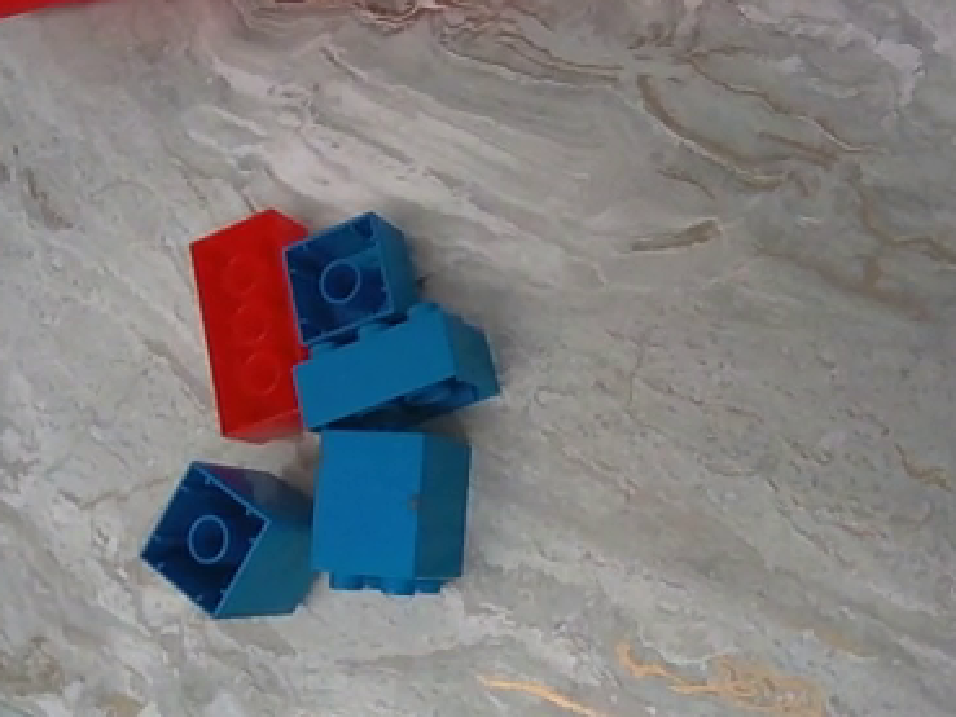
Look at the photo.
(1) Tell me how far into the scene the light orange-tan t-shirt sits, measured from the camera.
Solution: not found
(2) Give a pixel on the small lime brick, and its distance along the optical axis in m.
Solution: small lime brick not visible
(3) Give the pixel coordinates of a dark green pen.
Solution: not in frame
(4) Point to any blue legos, then give the depth in m.
Solution: (392,506), 0.266 metres
